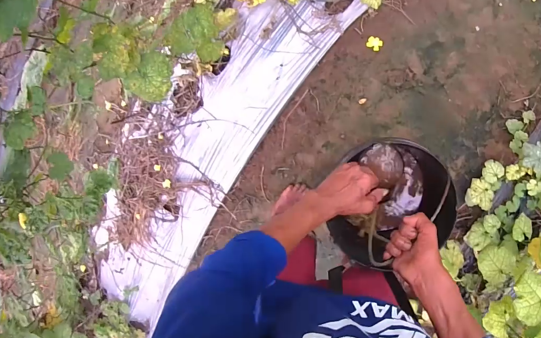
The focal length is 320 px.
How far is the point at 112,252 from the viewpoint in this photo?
1362mm

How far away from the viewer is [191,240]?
130.3cm

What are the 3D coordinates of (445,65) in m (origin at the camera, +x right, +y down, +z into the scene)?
(0.653, -0.419, 1.072)

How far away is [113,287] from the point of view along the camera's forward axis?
1.383 meters

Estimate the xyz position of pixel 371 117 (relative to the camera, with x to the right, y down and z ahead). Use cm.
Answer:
(38.5, -20.3, 119.7)

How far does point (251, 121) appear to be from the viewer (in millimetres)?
1162

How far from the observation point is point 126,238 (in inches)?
52.07

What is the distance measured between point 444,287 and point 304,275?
0.920 ft

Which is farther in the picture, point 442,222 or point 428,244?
point 442,222

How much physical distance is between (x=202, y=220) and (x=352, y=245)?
71.4 cm

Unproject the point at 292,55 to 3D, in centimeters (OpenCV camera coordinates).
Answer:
(6.1, -39.7, 108.6)

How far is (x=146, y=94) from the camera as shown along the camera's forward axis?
71.8 centimetres

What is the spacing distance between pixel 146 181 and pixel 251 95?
507mm

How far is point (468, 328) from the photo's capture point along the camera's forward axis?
34.1 centimetres

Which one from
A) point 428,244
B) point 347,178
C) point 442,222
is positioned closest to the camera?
point 428,244

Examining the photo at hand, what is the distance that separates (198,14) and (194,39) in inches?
2.78

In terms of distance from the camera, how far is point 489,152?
3.429 ft

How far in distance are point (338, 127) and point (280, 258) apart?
33.19 inches

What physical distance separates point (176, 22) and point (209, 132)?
45.6cm

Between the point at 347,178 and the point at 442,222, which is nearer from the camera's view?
the point at 347,178

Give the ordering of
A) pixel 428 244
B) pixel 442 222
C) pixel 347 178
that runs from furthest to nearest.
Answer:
pixel 442 222 > pixel 347 178 > pixel 428 244

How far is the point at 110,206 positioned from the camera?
1341 mm
